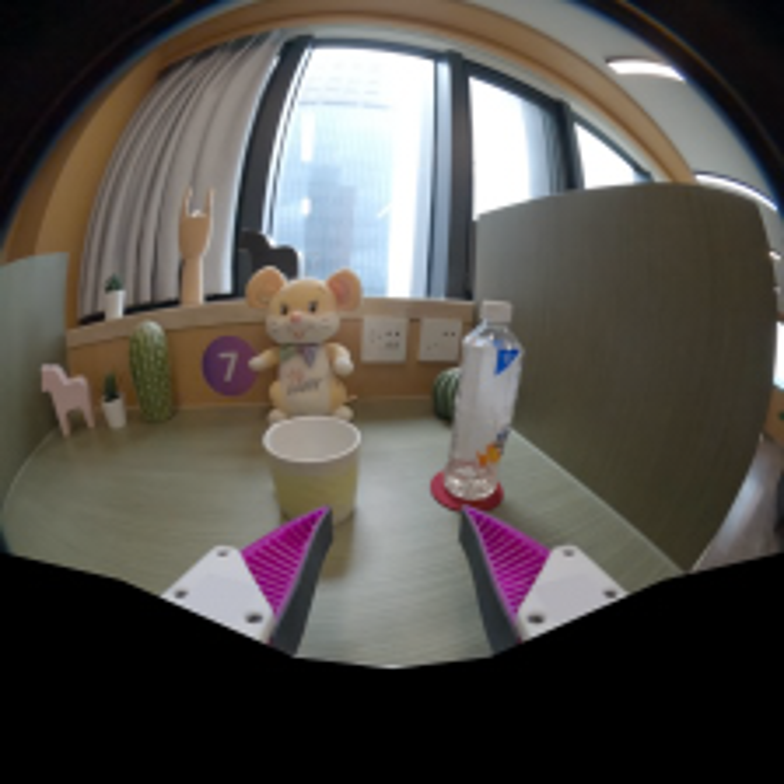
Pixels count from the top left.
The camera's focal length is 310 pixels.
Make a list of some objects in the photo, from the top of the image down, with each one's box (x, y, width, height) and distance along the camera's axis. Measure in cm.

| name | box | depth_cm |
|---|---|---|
| wooden hand model | [178, 189, 36, 115] | 48.6 |
| plush mouse toy | [245, 266, 115, 158] | 43.4 |
| clear plastic bottle | [444, 301, 81, 199] | 27.5 |
| white wall socket | [360, 315, 50, 49] | 58.4 |
| white wall socket | [420, 318, 42, 42] | 61.1 |
| green cactus decoration | [130, 322, 45, 102] | 39.7 |
| green cactus decoration | [430, 368, 32, 52] | 52.2 |
| yellow paper cup | [262, 416, 98, 109] | 26.8 |
| red round coaster | [430, 472, 74, 39] | 33.4 |

